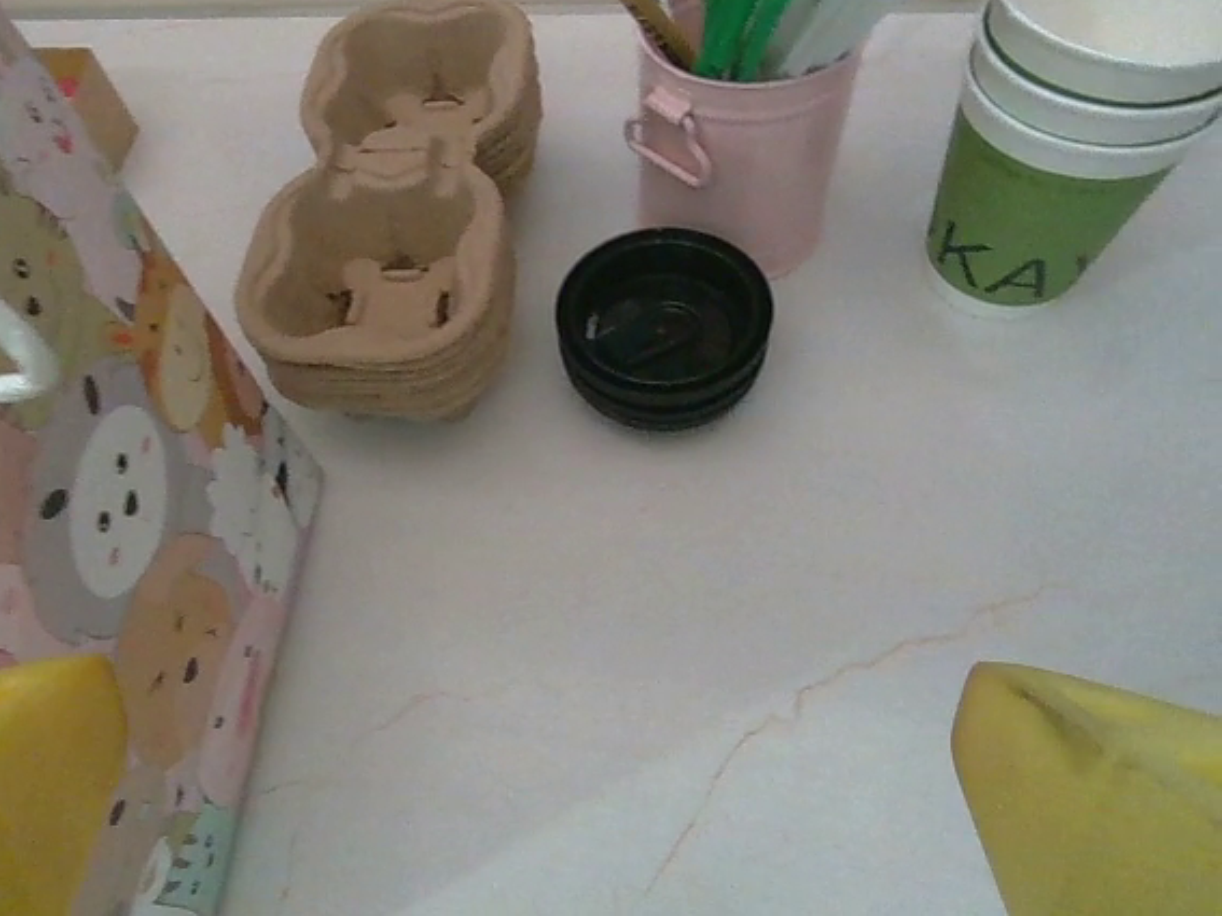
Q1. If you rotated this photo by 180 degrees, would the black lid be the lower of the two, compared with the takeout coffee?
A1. No.

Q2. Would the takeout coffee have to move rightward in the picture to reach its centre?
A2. No.

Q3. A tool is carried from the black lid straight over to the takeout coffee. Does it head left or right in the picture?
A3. Right.

